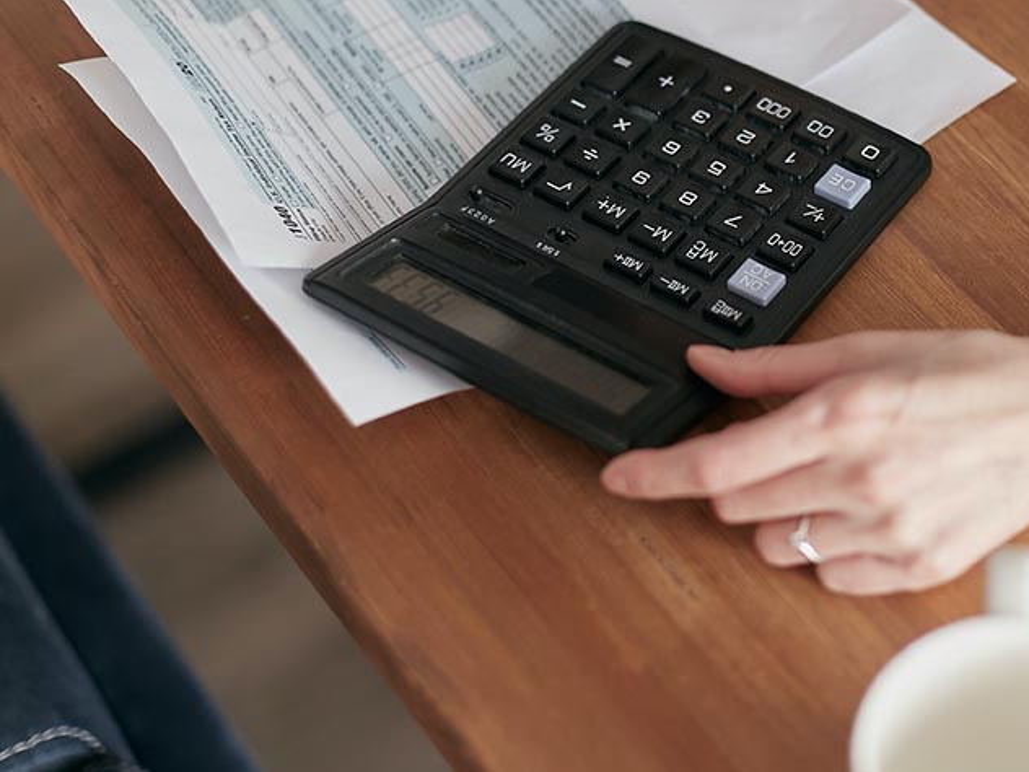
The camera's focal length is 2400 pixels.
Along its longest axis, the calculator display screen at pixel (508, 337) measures 117 mm.
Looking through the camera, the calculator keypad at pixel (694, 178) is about 1031 mm away.
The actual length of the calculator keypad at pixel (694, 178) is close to 160 mm.
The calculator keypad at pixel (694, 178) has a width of 109 mm.
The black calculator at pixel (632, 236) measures 156 mm across.
